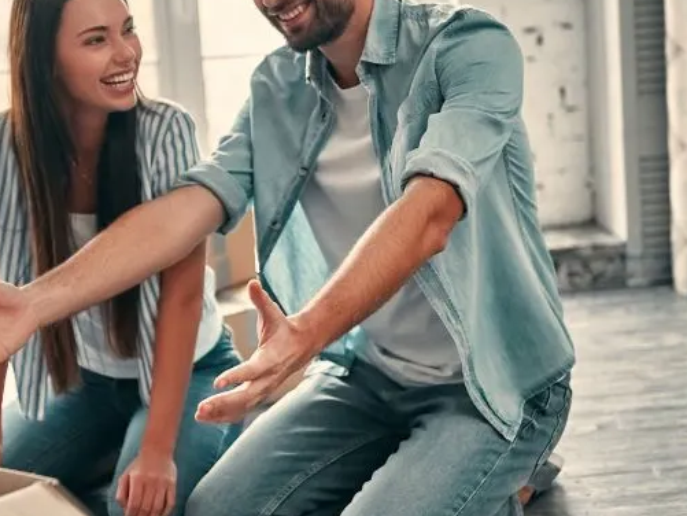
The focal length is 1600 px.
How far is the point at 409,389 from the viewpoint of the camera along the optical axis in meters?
2.49

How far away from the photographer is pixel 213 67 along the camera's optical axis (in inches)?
177

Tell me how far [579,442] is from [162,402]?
948 mm

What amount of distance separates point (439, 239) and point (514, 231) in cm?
38

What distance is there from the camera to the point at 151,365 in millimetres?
2515

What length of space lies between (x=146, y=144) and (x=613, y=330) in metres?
1.70

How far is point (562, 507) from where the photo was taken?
2.69 metres

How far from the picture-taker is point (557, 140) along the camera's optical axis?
14.8 ft

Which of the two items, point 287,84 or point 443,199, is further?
point 287,84

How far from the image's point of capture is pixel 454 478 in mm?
2324

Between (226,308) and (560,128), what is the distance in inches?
59.4

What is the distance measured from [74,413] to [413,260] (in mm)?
877

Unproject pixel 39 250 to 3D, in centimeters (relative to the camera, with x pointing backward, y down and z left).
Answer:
(-250, -1, 48)

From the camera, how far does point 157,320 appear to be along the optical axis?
2467 mm

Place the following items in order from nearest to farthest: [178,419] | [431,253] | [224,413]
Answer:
[224,413] → [431,253] → [178,419]

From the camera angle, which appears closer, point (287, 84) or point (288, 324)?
point (288, 324)

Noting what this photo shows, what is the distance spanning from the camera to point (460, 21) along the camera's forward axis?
7.75 feet

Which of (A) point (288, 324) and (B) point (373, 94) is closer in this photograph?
(A) point (288, 324)

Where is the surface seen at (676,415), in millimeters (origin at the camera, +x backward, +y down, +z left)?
(-3187, 300, -634)

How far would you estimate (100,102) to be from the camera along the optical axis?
2446mm

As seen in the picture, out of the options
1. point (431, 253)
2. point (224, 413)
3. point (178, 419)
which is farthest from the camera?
point (178, 419)

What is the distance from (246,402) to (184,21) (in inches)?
111

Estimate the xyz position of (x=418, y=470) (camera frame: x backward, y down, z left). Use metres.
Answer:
(-2.33, 0.30, -0.11)
